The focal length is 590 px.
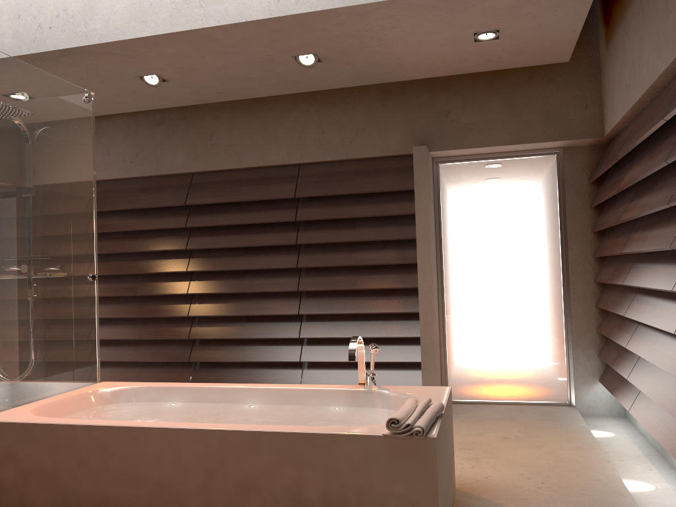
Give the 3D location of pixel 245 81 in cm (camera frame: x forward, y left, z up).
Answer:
(426, 67, 125)

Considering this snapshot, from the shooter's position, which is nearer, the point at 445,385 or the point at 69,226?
the point at 69,226

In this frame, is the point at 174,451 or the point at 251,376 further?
the point at 251,376

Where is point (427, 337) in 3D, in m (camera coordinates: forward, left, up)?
(4.27, -0.65, -0.61)

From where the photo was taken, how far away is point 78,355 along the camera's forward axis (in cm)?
325

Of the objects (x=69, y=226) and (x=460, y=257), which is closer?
(x=69, y=226)

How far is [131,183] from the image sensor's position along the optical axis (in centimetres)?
526

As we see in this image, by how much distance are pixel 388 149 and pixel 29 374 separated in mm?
2959

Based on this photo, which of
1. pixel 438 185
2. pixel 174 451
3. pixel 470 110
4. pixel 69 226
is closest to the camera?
pixel 174 451

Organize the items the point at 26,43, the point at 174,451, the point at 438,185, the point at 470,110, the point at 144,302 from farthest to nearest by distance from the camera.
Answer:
the point at 144,302 → the point at 438,185 → the point at 470,110 → the point at 26,43 → the point at 174,451

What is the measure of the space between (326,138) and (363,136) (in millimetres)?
307

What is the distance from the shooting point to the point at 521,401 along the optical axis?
182 inches

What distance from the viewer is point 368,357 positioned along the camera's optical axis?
4.57 meters

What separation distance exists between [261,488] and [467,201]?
3.16m

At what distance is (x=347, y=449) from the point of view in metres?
2.12

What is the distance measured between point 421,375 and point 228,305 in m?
1.69

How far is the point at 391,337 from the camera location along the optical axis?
4.51 meters

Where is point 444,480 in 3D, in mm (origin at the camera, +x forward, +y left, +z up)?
(2303, -419, -895)

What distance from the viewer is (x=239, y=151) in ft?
16.2

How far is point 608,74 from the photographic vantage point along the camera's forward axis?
4.02 metres

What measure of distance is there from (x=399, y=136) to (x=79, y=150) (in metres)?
2.37

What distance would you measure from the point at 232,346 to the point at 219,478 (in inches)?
106

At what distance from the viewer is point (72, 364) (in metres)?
3.20
